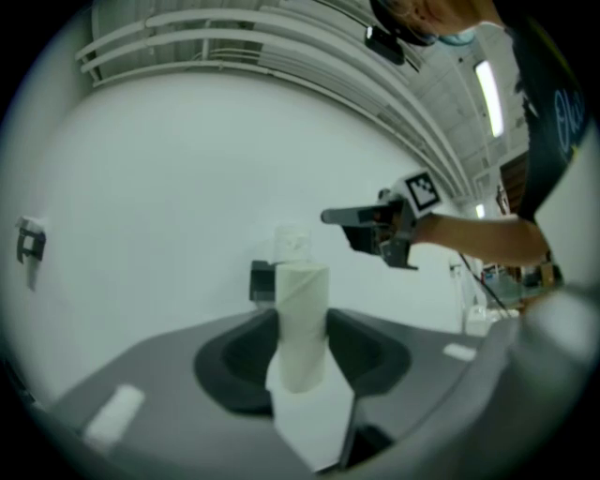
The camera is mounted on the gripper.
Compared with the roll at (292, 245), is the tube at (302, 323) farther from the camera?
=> No.
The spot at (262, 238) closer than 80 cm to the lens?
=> Yes.
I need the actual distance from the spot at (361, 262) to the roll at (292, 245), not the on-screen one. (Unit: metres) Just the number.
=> 0.34
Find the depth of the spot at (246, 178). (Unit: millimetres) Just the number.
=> 448
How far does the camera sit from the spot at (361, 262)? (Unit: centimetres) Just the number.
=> 53
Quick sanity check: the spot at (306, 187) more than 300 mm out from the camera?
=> Yes.
